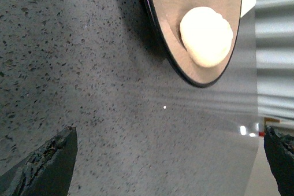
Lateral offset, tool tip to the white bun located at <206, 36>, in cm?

The left/right gap between the gripper fingers and the white bun located at <206, 36> measures 4.2 cm to the right.

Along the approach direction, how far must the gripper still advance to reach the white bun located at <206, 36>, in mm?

For the fingertips to be even with the white bun located at <206, 36>, the arm must advance 116 mm.

